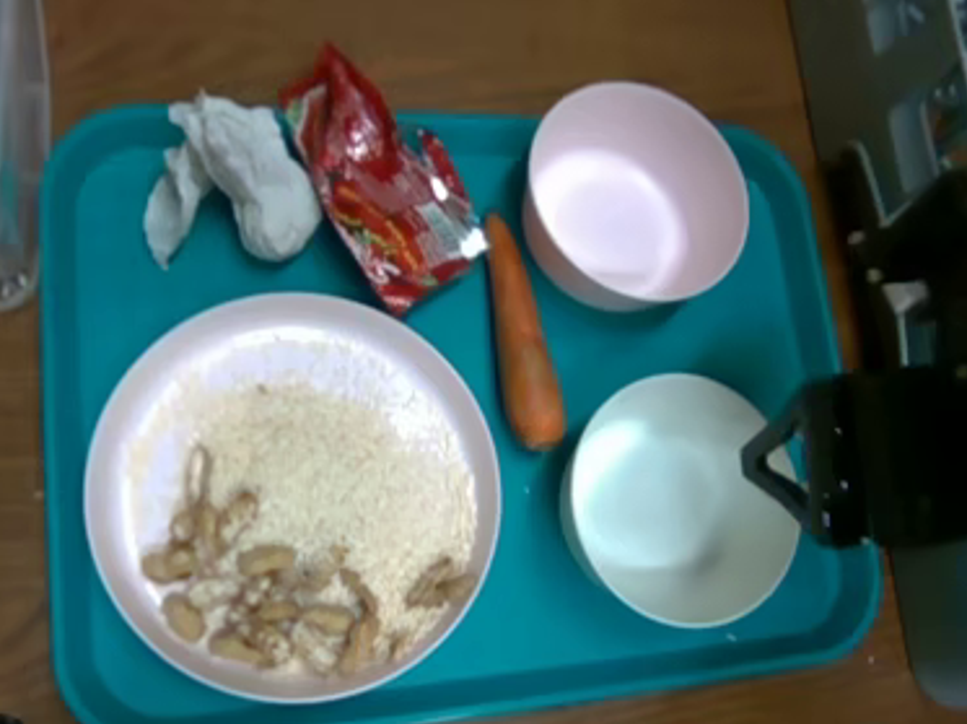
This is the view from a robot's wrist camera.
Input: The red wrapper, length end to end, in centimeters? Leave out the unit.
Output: 12.0
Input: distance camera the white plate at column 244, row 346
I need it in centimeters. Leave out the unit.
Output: 39.7
